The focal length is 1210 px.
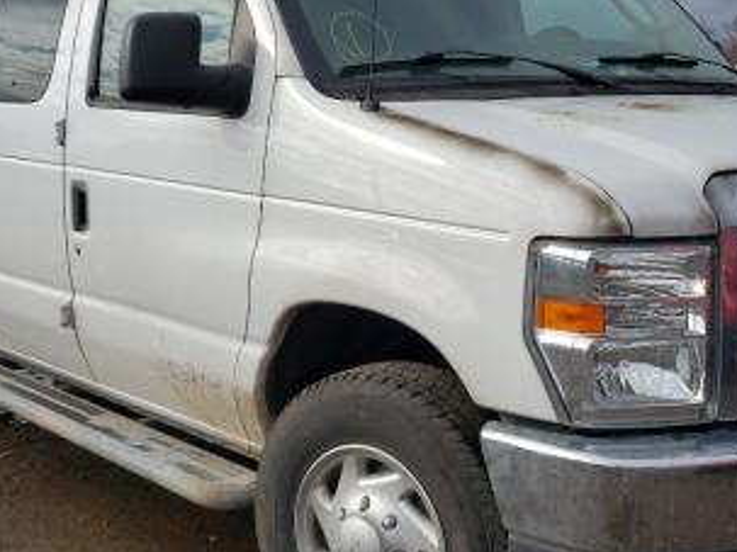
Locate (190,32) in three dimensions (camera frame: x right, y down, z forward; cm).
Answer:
(-47, -65, 321)

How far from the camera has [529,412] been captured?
2652 mm

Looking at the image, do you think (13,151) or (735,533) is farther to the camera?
(13,151)

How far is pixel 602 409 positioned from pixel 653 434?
136mm

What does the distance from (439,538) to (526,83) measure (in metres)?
1.28

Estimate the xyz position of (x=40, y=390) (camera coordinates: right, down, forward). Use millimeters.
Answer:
(-1241, 430, 4643)

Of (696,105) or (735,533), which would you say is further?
(696,105)

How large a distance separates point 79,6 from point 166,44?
112cm

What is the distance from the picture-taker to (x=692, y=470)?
8.28ft

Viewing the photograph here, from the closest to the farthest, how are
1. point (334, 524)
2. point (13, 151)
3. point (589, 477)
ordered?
1. point (589, 477)
2. point (334, 524)
3. point (13, 151)

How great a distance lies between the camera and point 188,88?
10.7 ft

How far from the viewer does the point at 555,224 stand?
258 centimetres

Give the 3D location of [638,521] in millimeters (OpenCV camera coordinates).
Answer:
(564, 512, 2538)

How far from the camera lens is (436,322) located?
2.83 m

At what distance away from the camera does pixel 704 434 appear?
2.61 m

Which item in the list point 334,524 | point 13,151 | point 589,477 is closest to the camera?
point 589,477

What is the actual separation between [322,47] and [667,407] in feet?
4.64

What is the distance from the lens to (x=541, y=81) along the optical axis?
3.42 metres

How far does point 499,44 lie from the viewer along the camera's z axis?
357cm

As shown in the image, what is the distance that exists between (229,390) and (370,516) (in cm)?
64

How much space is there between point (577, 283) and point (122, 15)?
2.09 metres

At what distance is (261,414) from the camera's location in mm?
3468

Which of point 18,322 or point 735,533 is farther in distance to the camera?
point 18,322
